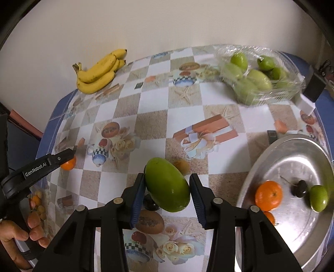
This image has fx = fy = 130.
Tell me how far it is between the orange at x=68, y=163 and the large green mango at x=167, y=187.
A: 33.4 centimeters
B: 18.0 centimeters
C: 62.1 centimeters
B
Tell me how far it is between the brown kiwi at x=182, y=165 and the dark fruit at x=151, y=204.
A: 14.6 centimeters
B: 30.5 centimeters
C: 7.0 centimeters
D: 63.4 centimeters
C
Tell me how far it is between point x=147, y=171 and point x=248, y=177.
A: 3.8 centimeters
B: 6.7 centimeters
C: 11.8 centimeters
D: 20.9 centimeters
C
